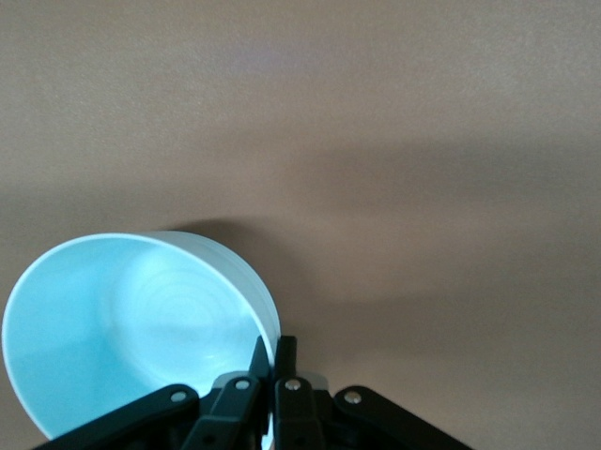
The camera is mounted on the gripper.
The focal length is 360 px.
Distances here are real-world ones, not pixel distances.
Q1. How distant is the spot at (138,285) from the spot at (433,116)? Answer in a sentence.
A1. They're about 163 millimeters apart.

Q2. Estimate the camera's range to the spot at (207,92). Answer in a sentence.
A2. I'd estimate 161 millimeters.

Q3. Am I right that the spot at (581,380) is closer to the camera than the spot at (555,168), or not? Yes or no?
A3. no

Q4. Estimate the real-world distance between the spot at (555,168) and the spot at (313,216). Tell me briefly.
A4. About 114 millimeters, straight-line.

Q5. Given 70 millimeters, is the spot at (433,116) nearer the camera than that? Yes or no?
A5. no

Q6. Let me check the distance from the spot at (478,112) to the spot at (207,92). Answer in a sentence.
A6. They're about 121 millimeters apart.

